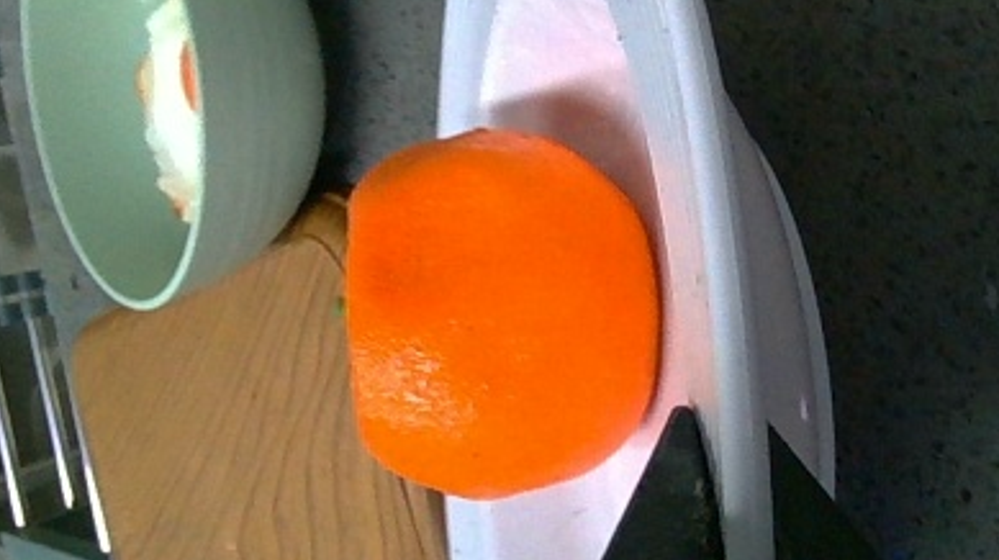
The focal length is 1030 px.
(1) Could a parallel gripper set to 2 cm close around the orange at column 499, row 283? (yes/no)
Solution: No.
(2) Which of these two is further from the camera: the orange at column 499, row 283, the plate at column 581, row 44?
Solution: plate
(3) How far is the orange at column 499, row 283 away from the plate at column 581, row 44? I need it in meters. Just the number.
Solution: 0.050
